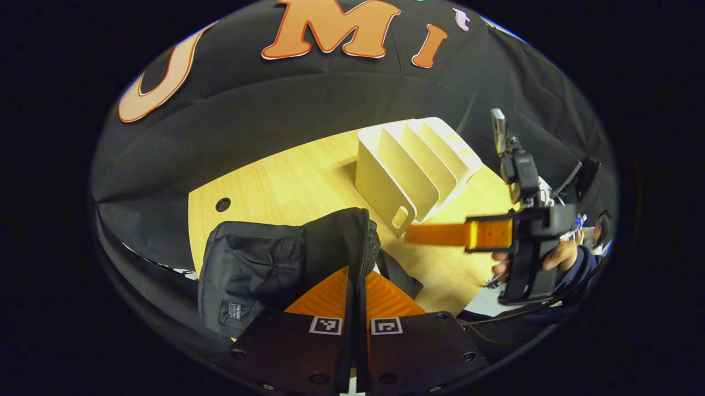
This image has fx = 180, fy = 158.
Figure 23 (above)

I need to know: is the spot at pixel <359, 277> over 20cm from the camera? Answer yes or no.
no
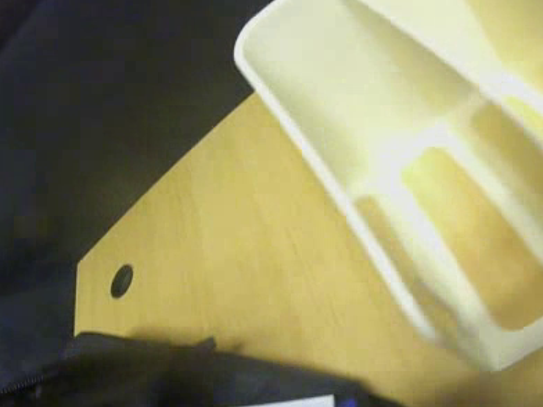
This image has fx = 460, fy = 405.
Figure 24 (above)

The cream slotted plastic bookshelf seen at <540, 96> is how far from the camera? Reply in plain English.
Depth: 30.7cm.
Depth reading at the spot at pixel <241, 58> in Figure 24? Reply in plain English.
I'd estimate 26.0cm.
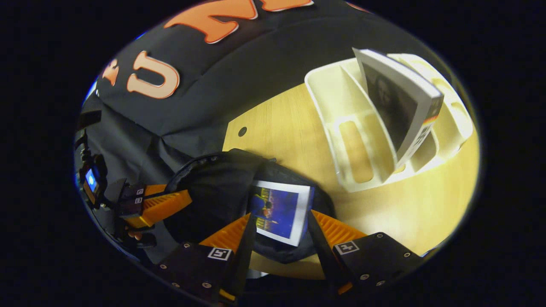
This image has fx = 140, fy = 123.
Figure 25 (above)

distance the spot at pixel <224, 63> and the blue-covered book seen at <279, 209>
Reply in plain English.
That's roughly 53.7cm.
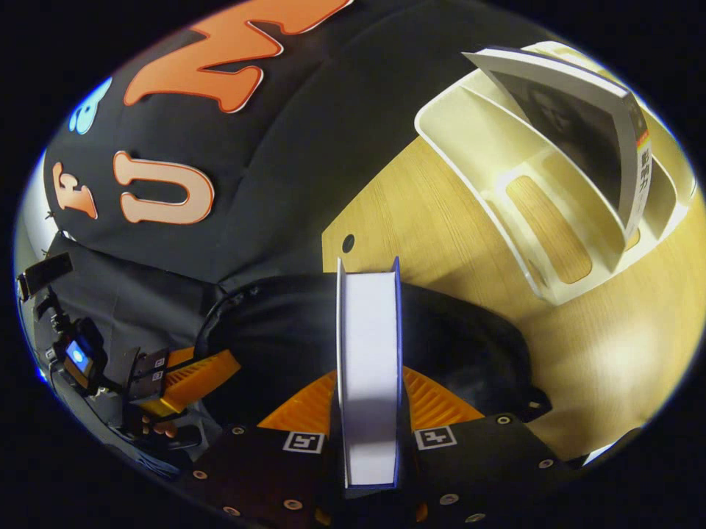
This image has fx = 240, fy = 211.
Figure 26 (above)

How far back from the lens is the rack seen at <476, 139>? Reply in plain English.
Roughly 23.3cm.
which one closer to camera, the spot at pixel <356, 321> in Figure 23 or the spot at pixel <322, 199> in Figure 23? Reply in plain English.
Going with the spot at pixel <356, 321> in Figure 23.
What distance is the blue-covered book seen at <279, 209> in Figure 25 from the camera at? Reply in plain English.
Roughly 31.2cm from the viewpoint.
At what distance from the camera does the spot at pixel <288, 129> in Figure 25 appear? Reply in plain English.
45.1cm.
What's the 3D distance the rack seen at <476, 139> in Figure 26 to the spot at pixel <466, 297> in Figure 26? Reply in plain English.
Estimated: 25.4cm.
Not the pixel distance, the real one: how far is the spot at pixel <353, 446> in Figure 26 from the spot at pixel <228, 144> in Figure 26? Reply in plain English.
The distance is about 54.6cm.
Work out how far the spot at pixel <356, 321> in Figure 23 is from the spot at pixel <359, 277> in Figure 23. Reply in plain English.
I'd say 4.7cm.
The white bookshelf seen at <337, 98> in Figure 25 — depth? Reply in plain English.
27.2cm from the camera.
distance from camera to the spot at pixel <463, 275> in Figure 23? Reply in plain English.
38.1cm.
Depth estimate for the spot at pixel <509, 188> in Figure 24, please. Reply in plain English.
Depth: 28.8cm.
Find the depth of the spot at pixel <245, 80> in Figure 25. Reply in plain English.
44.5cm.
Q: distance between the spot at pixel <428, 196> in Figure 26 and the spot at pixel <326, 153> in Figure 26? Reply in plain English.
Close to 25.0cm.
